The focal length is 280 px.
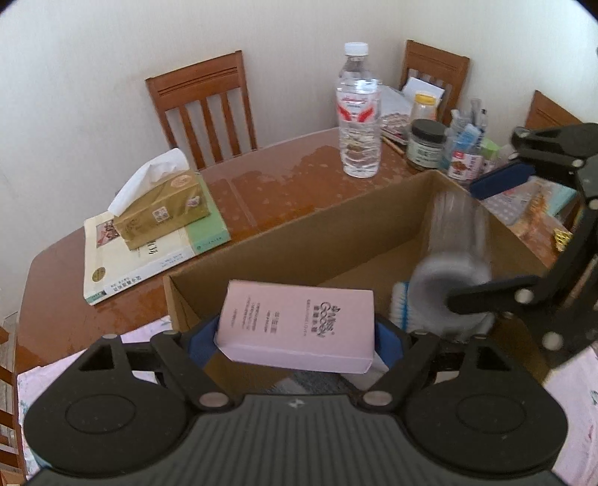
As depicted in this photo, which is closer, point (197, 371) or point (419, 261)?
point (197, 371)

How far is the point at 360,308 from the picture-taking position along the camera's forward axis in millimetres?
136

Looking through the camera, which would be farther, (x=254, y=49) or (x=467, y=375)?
(x=254, y=49)

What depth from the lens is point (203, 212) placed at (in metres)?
0.371

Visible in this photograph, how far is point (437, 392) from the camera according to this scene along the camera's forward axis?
56 mm

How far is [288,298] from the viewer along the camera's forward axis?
142 millimetres

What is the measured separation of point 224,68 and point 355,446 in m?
1.159

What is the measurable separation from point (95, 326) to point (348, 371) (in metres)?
0.340

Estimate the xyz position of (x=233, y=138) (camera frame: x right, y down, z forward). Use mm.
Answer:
(-261, -474, 1087)

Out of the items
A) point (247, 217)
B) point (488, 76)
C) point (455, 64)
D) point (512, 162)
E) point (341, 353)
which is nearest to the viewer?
point (341, 353)

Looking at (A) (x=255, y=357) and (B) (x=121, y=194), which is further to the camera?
(B) (x=121, y=194)

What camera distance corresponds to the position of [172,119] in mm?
930

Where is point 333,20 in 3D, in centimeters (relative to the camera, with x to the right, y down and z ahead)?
(17.0, -102.1, 90.8)

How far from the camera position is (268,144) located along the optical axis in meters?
1.230

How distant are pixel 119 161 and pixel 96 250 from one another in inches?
32.61

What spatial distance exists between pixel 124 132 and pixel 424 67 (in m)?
1.372

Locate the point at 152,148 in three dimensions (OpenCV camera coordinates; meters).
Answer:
(-0.600, -0.430, 1.002)

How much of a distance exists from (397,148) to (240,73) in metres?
0.769

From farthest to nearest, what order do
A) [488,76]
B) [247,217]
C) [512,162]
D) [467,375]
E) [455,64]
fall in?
[455,64], [488,76], [247,217], [512,162], [467,375]

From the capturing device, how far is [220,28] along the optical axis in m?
0.783

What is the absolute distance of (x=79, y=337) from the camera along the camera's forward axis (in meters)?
0.282

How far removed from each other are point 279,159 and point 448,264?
1.391 feet

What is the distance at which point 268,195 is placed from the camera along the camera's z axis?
1.433ft
